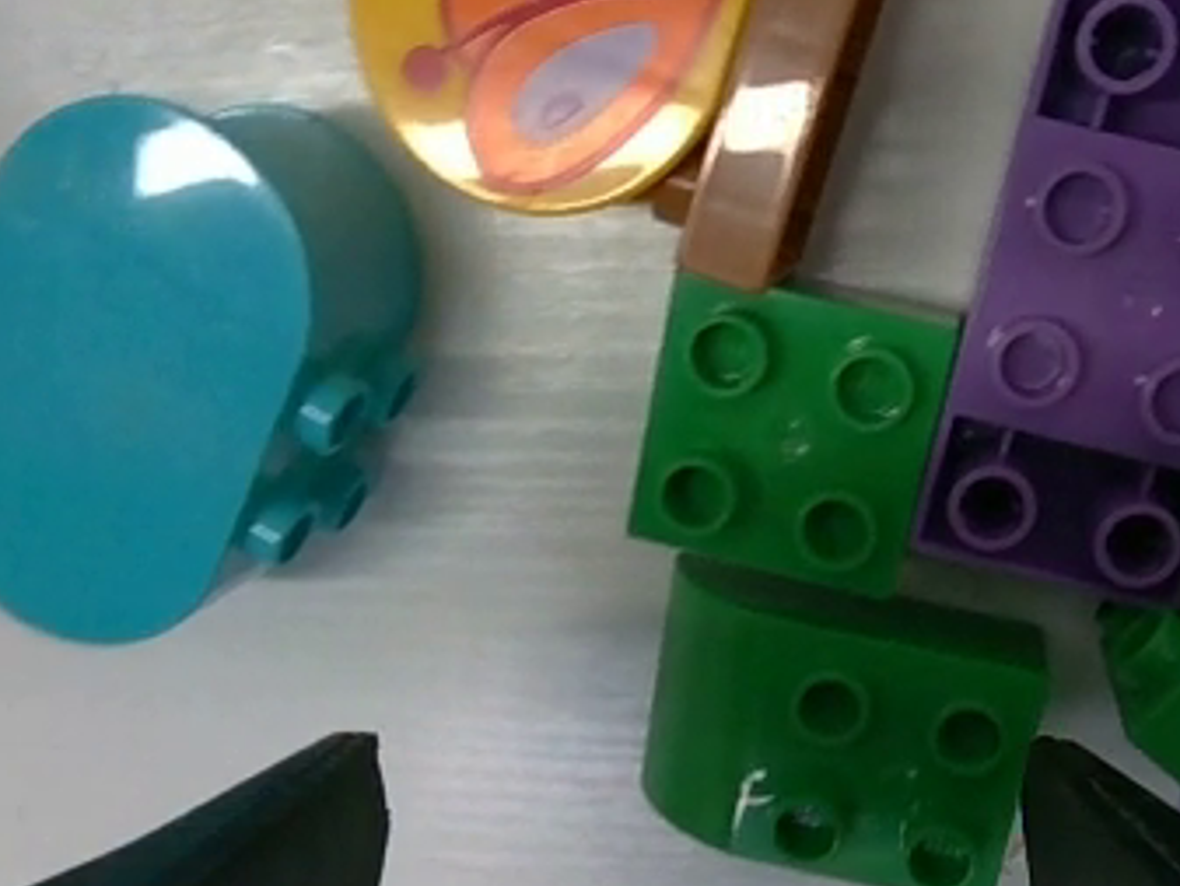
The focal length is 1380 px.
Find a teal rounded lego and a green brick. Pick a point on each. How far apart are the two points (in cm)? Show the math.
Teal rounded lego: at (173, 365), depth ≈ 14.6 cm
Green brick: at (835, 733), depth ≈ 15.9 cm
Difference in the image plane ≈ 8.2 cm
Depth difference = 15.9 - 14.6 = 1.3 cm
Distance = √(difference in the image plane² + depth difference²) = √(8.2² + 1.3²) = 8.3 cm
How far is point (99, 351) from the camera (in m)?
0.147
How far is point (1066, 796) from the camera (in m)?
0.130
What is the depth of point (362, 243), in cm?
15.5
